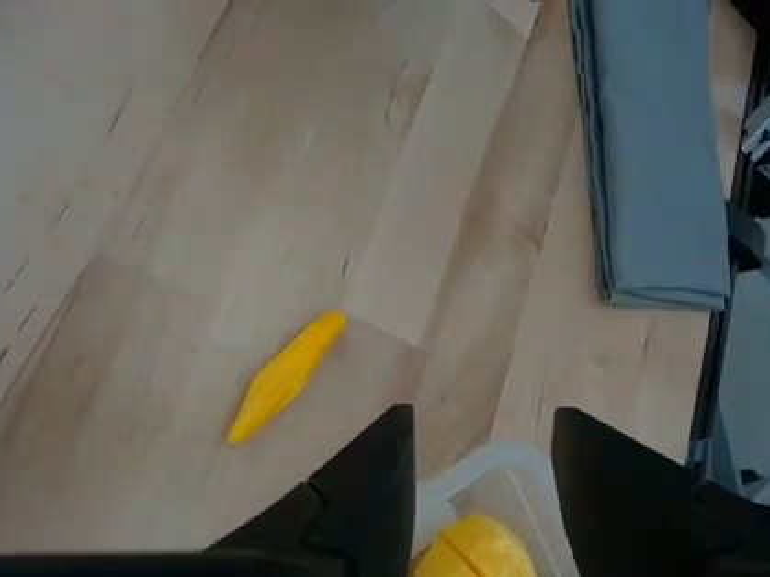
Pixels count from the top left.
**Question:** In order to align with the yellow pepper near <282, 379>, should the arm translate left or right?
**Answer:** left

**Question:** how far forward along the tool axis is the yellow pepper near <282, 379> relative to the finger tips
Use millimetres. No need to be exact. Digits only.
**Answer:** 112

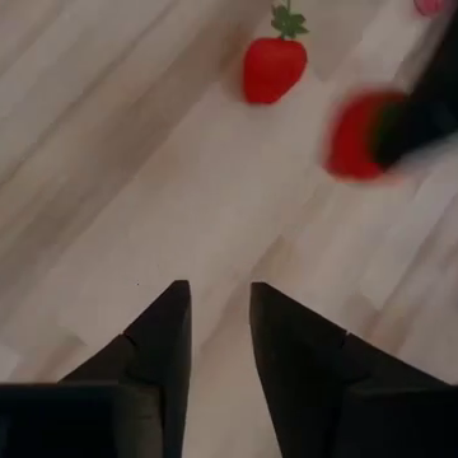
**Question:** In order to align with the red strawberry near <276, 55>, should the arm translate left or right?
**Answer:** right

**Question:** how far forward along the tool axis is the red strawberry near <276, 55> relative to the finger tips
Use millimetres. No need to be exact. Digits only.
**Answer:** 178

